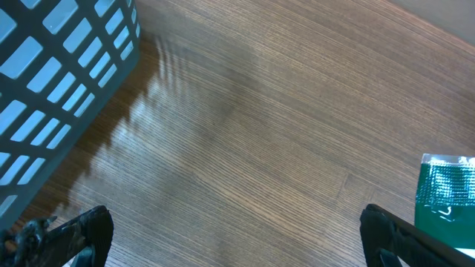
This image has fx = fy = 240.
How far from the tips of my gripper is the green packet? Approx. 32.5 centimetres.
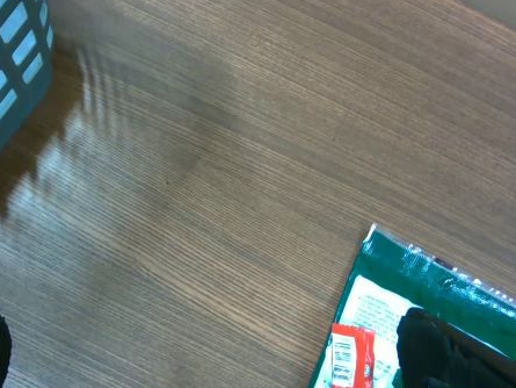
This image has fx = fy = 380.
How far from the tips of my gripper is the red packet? Approx. 22.4 centimetres.
